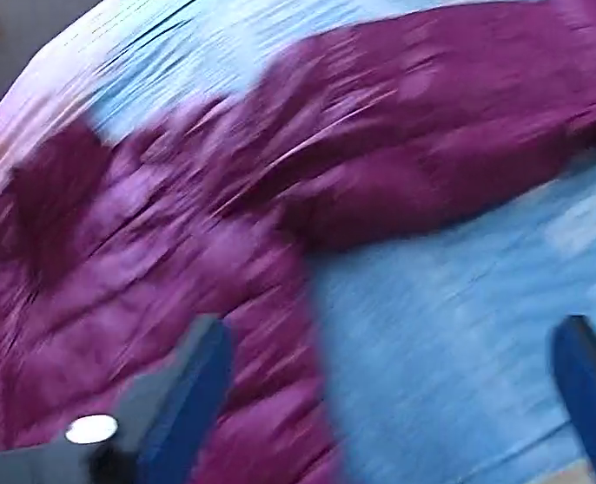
Question: is the spot at (380, 207) nearer to camera compared to the spot at (36, 318)
A) No
B) Yes
Answer: B

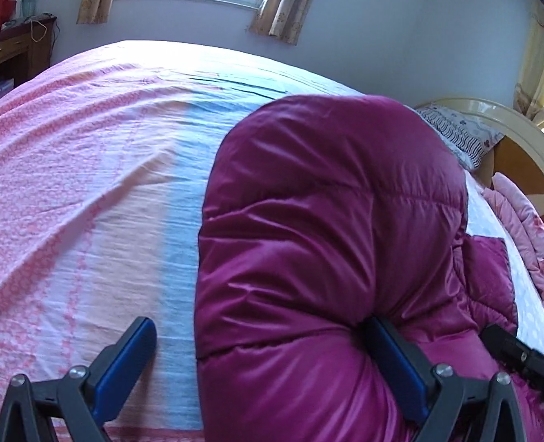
Question: is the spot at (77, 83) nearer to camera compared to the spot at (132, 54)
A) No
B) Yes
Answer: B

